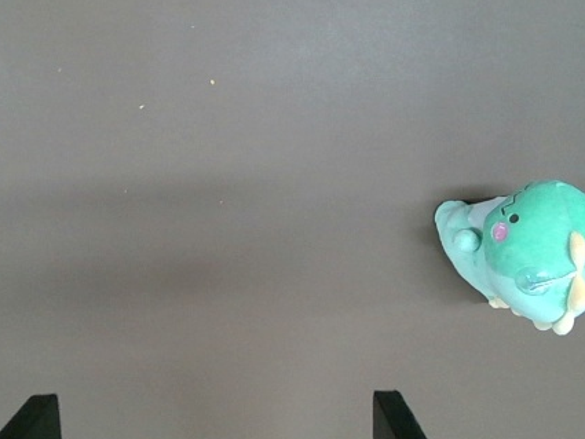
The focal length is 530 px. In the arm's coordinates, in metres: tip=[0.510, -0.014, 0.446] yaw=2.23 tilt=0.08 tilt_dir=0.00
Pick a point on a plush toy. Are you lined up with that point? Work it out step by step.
Plush toy: at (534, 248)
Spot straight below the gripper: (259, 190)
Error right in the picture: about 0.232 m
Error up in the picture: about -0.025 m
Picture right, in the arm's axes = (cos(yaw), sin(yaw)) = (cos(2.23), sin(2.23)) = (-0.612, 0.790)
Picture up, in the arm's axes = (-sin(yaw), cos(yaw)) = (-0.790, -0.612)
Move = error right * picture right + error up * picture up = 0.232 * (-0.612, 0.790) + (-0.025) * (-0.790, -0.612) = (-0.122, 0.199) m
Goal = tip + move = (0.510, -0.014) + (-0.122, 0.199) = (0.388, 0.185) m
Length of the move = sqrt((-0.122)^2 + 0.199^2) = 0.233 m
Lined up (within 0.02 m)? 0.233 >= 0.02, so no
